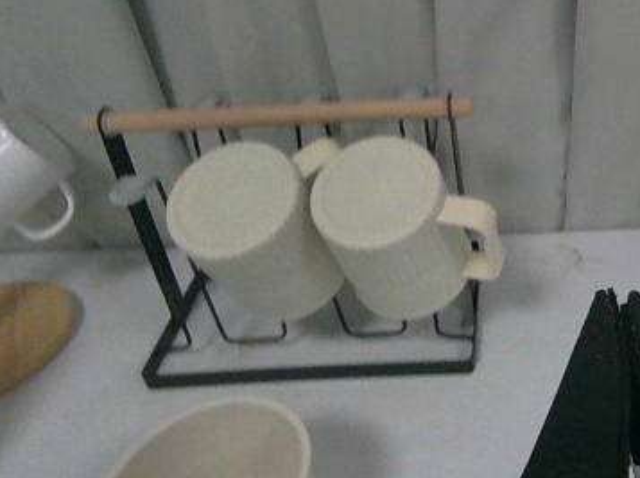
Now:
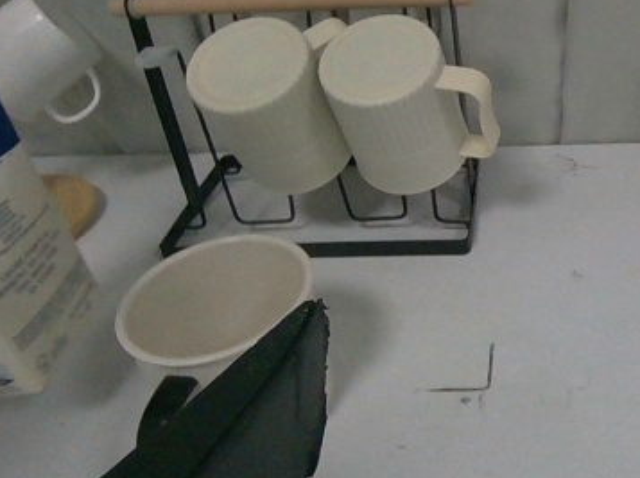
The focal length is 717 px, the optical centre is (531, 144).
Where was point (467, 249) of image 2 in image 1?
[471, 368]
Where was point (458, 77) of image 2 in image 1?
[461, 209]
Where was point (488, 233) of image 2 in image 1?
[492, 345]
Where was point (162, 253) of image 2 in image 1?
[144, 381]
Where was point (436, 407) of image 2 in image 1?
out of view
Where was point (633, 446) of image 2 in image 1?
out of view
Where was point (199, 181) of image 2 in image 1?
[183, 290]
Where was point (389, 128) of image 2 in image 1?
[388, 265]
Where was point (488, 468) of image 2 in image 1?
out of view
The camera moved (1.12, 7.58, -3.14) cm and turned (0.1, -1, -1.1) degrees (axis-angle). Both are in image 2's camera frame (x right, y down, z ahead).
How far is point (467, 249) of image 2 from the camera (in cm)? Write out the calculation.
Same point in image 1: (471, 368)
Lens distortion: small
With the camera's turn undone = (471, 368) rotated by (-0.1, 1, 1.1) degrees = (479, 368)
Shift in y = 368 − 249 = 119 px
Pixels from centre = 368 − 144 = 224 px
Depth = (focal length × move down − pixels from centre × move ahead) ÷ shift = (717 × 7.58 − 224 × (-3.14)) ÷ 119 = (5434.86 − (-703.36)) ÷ 119 = 6138.22 ÷ 119 = 51.6 cm
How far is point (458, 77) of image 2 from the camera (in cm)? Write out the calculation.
Same point in image 1: (461, 209)
Lens distortion: small
With the camera's turn undone = (461, 209) rotated by (-0.1, 1, 1.1) degrees = (472, 209)
Shift in y = 209 − 77 = 132 px
Pixels from centre = 209 − 144 = 65 px
Depth = (focal length × move down − pixels from centre × move ahead) ÷ shift = (717 × 7.58 − 65 × (-3.14)) ÷ 132 = (5434.86 − (-204.1)) ÷ 132 = 5638.96 ÷ 132 = 42.7 cm
